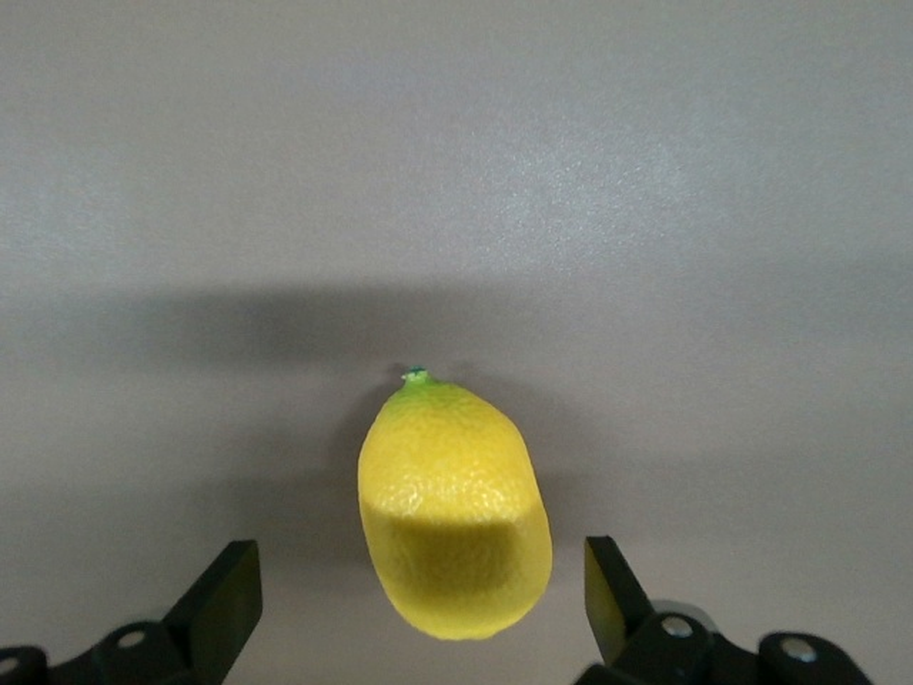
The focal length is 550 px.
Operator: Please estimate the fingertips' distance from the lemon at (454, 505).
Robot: It measures 17 mm.
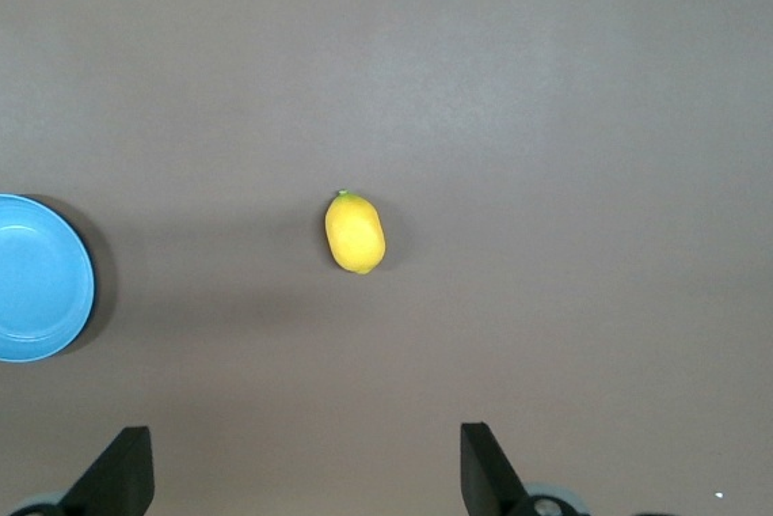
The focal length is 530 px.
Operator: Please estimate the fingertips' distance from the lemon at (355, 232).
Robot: It measures 387 mm.
